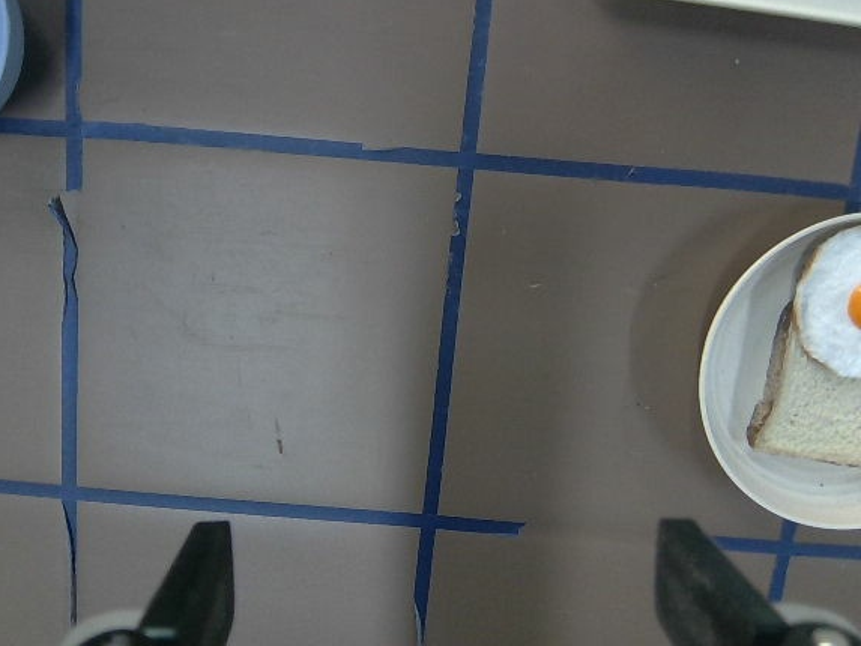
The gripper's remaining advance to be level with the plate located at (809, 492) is 28.1 cm.
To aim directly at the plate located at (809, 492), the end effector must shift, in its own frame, down.
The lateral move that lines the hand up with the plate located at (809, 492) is 26.0 cm right.
